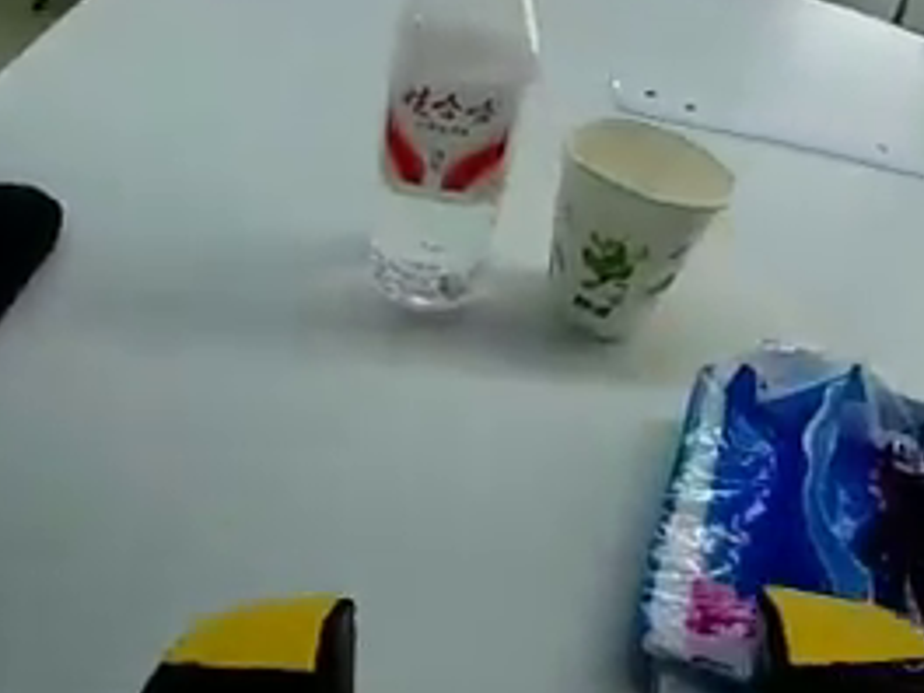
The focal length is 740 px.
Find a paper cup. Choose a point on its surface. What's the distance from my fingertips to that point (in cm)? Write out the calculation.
Where the fingertips would meet: at (541, 562), depth: about 12.4 cm
Paper cup: at (638, 257), depth: about 29.6 cm
Ahead = object depth - fingertip depth = 29.6 - 12.4 = 17.2 cm
Right of the fingertips: about 3.6 cm
Down from the fingertips: about -5.9 cm
Straight-line distance = sqrt(ahead^2 + right^2 + down^2) = sqrt(17.2^2 + 3.6^2 + (-5.9)^2) = 18.5 cm
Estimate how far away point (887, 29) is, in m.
1.091
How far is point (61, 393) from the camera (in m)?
0.229
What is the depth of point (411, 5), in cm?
24.5
